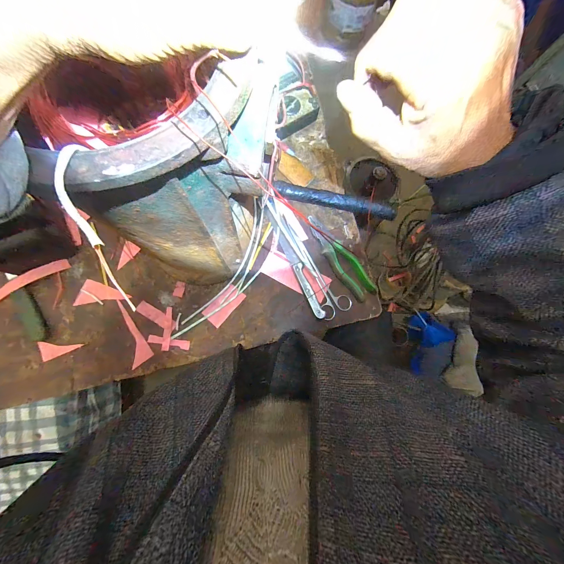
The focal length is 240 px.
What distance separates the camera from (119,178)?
5.37 inches

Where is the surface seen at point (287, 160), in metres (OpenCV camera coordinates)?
(0.011, -0.256, 0.510)

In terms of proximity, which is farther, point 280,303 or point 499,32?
point 280,303

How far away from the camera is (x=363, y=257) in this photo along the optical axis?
49.5 cm

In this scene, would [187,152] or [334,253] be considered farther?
[334,253]

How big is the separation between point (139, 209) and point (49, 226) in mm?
369

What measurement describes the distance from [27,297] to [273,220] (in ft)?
1.509

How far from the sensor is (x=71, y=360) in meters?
0.427

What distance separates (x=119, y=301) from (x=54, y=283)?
0.376 feet

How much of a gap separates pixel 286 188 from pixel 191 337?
33.7 centimetres

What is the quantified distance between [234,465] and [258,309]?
0.908ft

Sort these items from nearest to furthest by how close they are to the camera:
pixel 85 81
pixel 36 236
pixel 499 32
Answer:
pixel 499 32
pixel 85 81
pixel 36 236

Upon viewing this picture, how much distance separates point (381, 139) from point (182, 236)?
0.212 meters

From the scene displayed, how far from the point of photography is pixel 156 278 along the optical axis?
0.461 meters

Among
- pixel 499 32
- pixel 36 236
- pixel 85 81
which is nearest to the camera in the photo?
pixel 499 32

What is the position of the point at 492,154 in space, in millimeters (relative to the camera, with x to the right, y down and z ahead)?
(155, -94, 179)

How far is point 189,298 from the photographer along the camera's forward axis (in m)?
0.458

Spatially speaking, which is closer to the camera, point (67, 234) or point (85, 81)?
point (85, 81)

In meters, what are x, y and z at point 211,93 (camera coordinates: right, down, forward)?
(-0.043, -0.115, 0.149)

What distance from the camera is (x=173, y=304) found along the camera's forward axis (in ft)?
1.491

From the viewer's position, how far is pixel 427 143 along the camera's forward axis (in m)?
0.176

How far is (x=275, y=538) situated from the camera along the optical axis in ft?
0.503

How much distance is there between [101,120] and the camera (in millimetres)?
246
